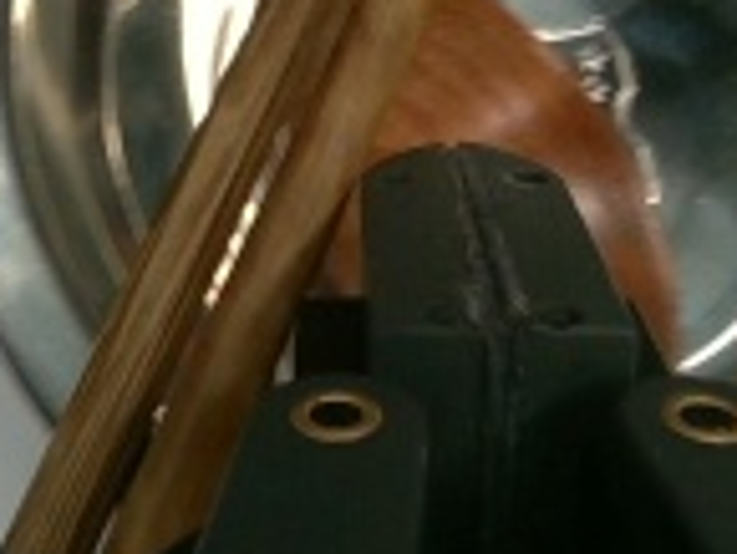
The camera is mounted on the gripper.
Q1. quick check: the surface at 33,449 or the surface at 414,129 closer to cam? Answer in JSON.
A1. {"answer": "surface at 414,129"}

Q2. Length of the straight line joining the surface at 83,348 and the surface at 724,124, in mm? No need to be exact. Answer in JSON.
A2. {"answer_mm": 99}

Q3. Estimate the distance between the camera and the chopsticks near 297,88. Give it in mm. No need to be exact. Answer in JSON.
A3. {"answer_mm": 93}

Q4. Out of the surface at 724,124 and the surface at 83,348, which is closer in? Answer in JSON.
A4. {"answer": "surface at 83,348"}

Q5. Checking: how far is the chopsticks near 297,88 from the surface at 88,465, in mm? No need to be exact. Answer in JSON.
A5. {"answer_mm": 35}

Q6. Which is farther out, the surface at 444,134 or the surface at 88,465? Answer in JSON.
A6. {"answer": "surface at 444,134"}

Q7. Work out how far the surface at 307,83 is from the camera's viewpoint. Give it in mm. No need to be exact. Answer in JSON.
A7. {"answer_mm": 94}

